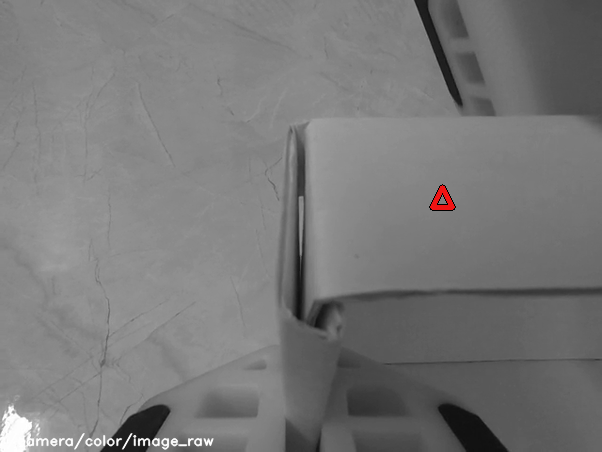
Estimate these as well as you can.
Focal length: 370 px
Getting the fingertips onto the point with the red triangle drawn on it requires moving 1.9cm right, 5.3cm up and 1.9cm back.
